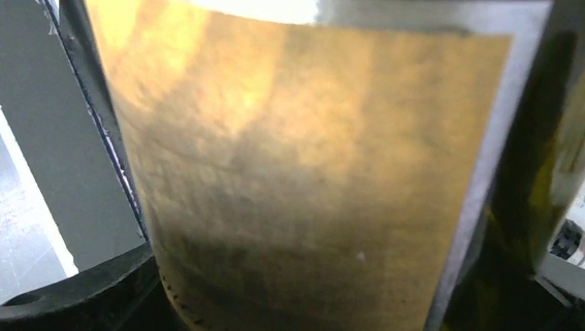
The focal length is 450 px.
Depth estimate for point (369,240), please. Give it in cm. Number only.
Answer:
5.7
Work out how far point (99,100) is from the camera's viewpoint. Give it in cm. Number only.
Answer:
28.6
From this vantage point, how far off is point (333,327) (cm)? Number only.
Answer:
6.5
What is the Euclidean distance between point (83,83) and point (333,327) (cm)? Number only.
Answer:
26.9
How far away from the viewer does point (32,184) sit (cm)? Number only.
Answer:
31.0
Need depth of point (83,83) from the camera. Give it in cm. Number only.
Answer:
28.7
